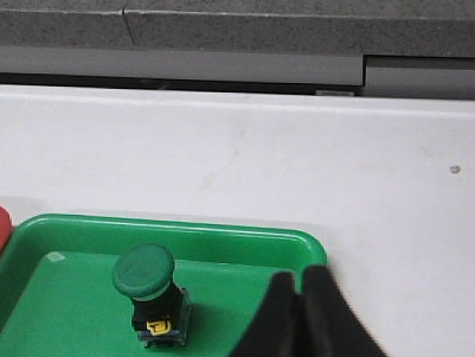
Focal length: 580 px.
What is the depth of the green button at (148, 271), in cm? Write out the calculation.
Real span ≈ 3.7 cm
Opposite edges: (114, 271), (173, 271)
Span in the image = 173 - 114 = 59 px
Distance from the camera = focal length · real span / span in the image = 580 · 3.7 / 59 = 36.4 cm
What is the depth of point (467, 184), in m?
0.50
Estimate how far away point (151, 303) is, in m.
0.38
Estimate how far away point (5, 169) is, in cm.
55.2
